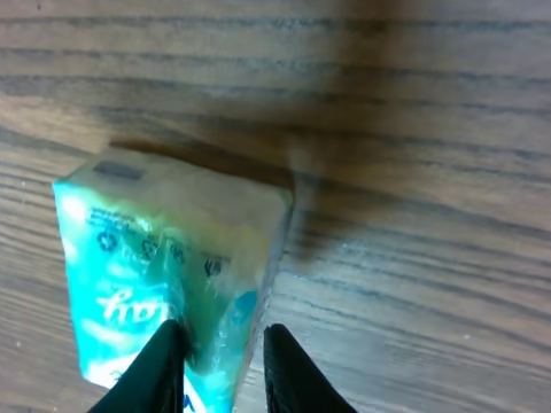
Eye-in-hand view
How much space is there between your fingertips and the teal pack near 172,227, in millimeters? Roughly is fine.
I estimate 37 mm.

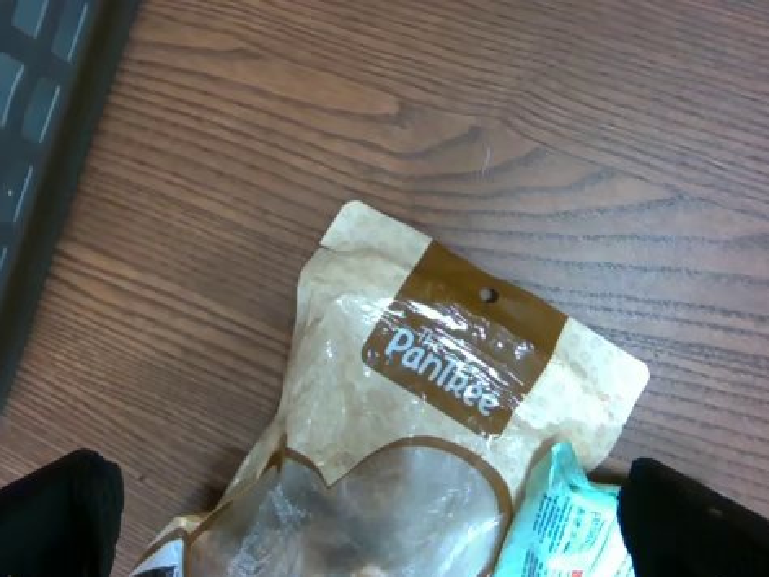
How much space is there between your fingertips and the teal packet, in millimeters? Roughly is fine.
I estimate 150 mm.

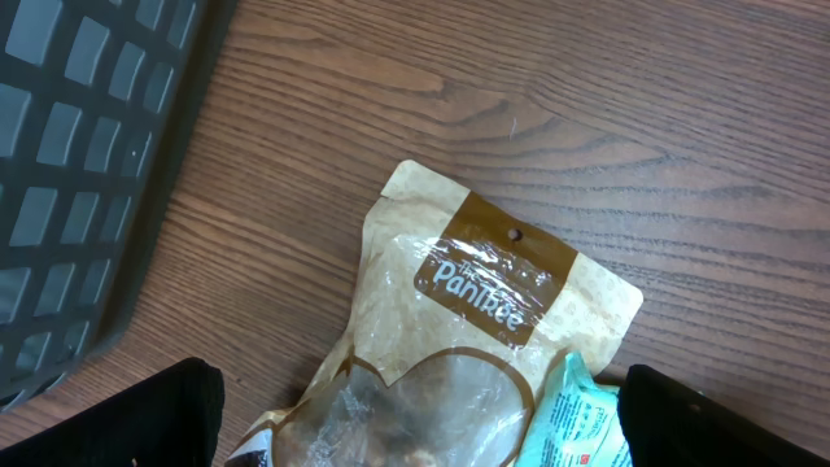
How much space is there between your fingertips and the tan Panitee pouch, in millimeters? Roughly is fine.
I estimate 132 mm.

